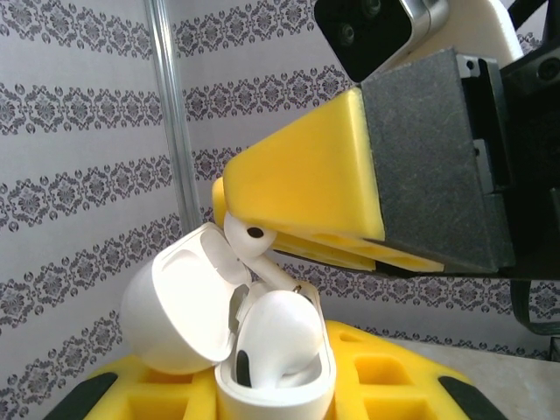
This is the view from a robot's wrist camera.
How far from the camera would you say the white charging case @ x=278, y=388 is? 57 mm
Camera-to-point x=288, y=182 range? 81 mm
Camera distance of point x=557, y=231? 86 mm
